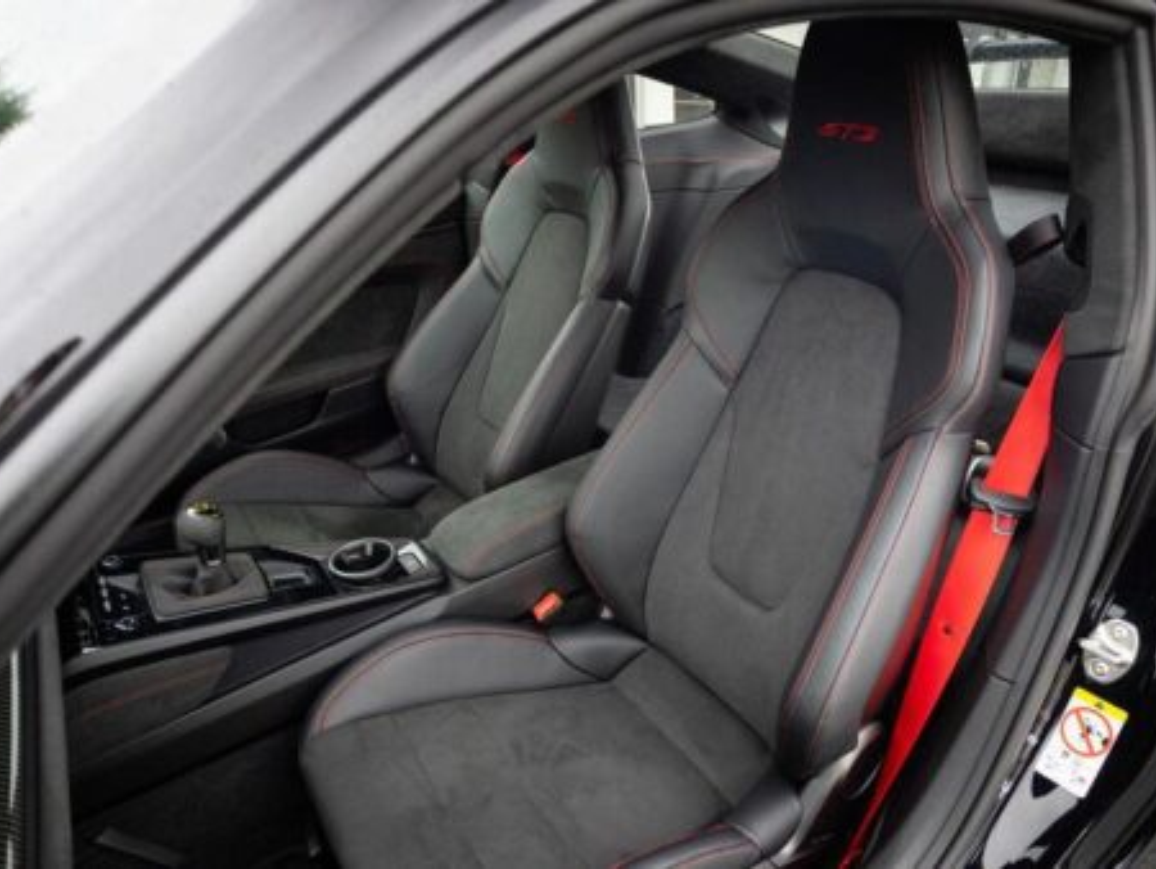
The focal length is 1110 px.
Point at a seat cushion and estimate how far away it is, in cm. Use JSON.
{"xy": [322, 500], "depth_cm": 204.4}
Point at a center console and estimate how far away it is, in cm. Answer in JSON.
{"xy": [281, 623], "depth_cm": 141.5}
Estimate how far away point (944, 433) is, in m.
1.109
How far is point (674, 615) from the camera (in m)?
1.401
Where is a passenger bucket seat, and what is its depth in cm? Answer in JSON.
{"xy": [486, 350], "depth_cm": 209.7}
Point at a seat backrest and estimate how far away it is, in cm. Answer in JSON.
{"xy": [815, 402], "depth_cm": 126.9}
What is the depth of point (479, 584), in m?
1.522
